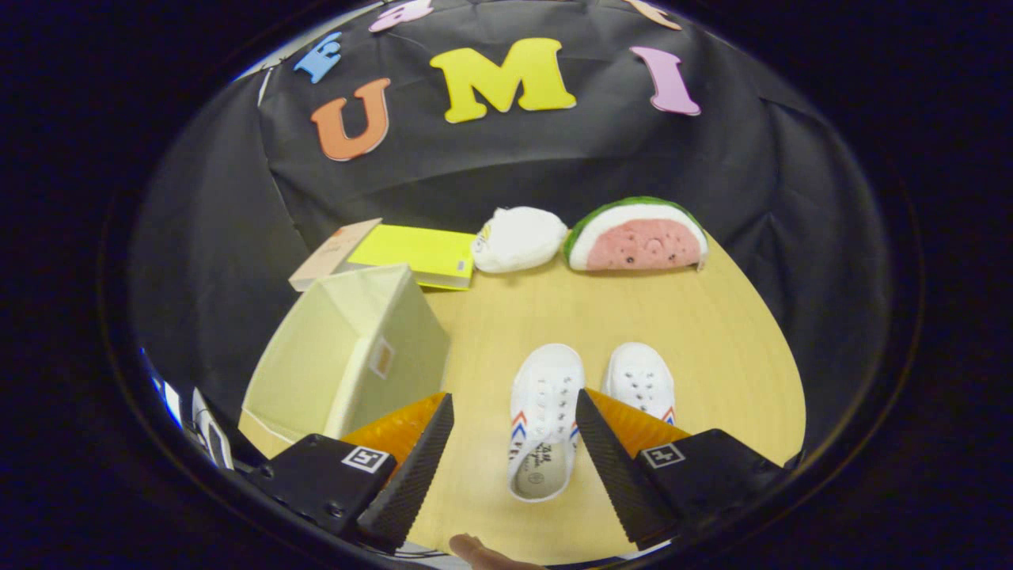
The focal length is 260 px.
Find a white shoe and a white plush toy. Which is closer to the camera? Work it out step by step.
White shoe: at (638, 382), depth ≈ 24.8 cm
White plush toy: at (518, 240), depth ≈ 46.3 cm
Depths: 24.8 < 46.3
Closer to the camera: white shoe
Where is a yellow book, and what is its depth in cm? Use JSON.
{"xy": [434, 250], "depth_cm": 52.3}
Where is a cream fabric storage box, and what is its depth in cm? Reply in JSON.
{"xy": [353, 359], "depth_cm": 36.2}
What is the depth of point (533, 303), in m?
0.45
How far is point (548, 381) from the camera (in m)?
0.28
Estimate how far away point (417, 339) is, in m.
0.30
